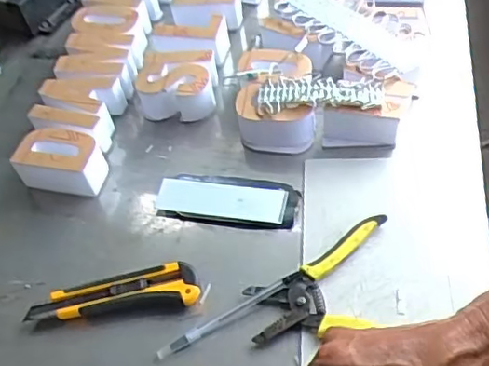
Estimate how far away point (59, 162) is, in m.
0.608
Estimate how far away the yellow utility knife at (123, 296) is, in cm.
55.1
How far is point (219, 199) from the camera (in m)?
0.608
